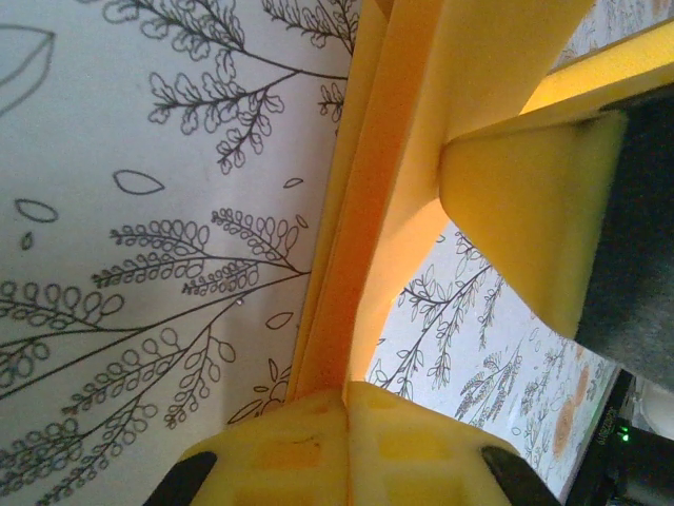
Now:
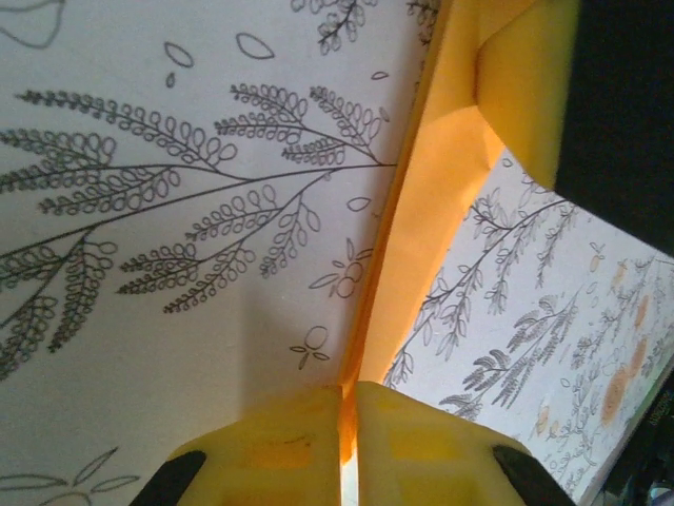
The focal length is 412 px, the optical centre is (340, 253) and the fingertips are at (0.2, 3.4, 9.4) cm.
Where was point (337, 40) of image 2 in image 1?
[240, 156]
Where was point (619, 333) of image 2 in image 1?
[563, 368]
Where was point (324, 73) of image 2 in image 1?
[228, 193]
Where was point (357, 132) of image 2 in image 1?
[271, 246]
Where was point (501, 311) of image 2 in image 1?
[446, 383]
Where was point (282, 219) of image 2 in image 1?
[188, 360]
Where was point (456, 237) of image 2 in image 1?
[391, 325]
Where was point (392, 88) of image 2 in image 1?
[307, 192]
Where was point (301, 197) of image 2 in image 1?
[210, 331]
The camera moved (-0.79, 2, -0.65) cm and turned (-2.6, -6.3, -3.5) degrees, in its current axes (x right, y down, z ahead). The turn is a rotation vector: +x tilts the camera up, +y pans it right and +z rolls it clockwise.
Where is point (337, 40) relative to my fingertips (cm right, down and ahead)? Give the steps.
In image 1: (240, 156)
Lens distortion: small
Without the rotation = (240, 156) rotated by (2.6, 6.3, 3.5) degrees = (293, 134)
Shift in y = 134 − 40 = 94 px
Pixels from centre = 134 − 253 = -119 px
Depth = (focal length × move down − pixels from centre × move ahead) ÷ shift = (412 × 2 − (-119) × (-0.65)) ÷ 94 = (824 − 77.35) ÷ 94 = 746.65 ÷ 94 = 7.9 cm
Right of the camera = (x − centre x) × depth ÷ focal length = (337 − 340) × 7.9 ÷ 412 = -0.1 cm
Down from the camera = (y − centre y) × depth ÷ focal length = (40 − 253) × 7.9 ÷ 412 = -4.1 cm
Offset = (right, down, depth) − fingertips = (-0.1, -4.1, 7.9) − (0.2, 3.4, 9.4) = (-0.3, -7.5, -1.5) cm
Between the fingers? no
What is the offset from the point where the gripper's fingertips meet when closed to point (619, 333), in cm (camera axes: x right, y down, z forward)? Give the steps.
In image 1: (563, 368)
Lens distortion: small
Without the rotation = (563, 368) rotated by (2.6, 6.3, 3.5) degrees = (615, 371)
Shift in y = 371 − 333 = 38 px
Pixels from centre = 371 − 253 = 118 px
Depth = (focal length × move down − pixels from centre × move ahead) ÷ shift = (412 × 2 − 118 × (-0.65)) ÷ 38 = (824 − (-76.7)) ÷ 38 = 900.7 ÷ 38 = 23.7 cm
Right of the camera ≈ 16.3 cm
Down from the camera ≈ 4.7 cm
Offset = (right, down, depth) − fingertips = (16.3, 4.7, 23.7) − (0.2, 3.4, 9.4) = (16.1, 1.3, 14.3) cm
Between the fingers? no
